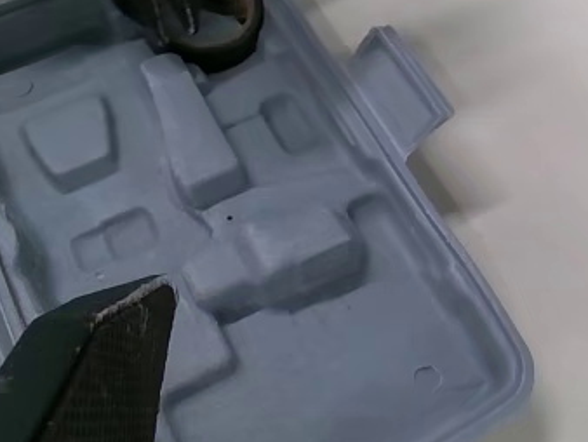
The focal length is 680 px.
depth to the spot at (x=136, y=218) (cm) = 22
the spot at (x=496, y=72) to the spot at (x=187, y=47) dist (cm) = 11
lens-to-spot at (x=277, y=98) distance (cm) = 24
